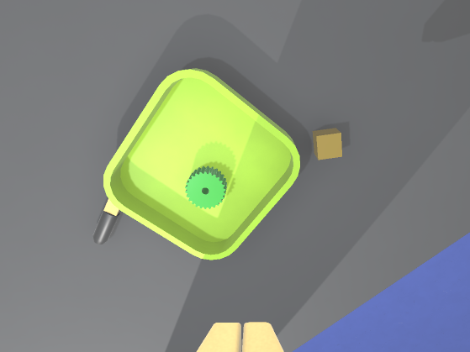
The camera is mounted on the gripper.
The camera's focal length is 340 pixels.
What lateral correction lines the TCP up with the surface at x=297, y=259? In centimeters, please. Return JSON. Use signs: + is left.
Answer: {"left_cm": -4.3}
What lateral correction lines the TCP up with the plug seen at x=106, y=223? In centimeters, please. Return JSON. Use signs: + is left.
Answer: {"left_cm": 15.2}
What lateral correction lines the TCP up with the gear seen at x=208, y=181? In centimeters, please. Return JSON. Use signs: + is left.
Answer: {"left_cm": 4.6}
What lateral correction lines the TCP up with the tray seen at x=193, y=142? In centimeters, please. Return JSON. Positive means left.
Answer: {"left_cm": 6.0}
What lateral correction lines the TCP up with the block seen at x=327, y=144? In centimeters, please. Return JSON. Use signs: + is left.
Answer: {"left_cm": -6.4}
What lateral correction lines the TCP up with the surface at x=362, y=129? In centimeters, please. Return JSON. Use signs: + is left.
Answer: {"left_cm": -10.2}
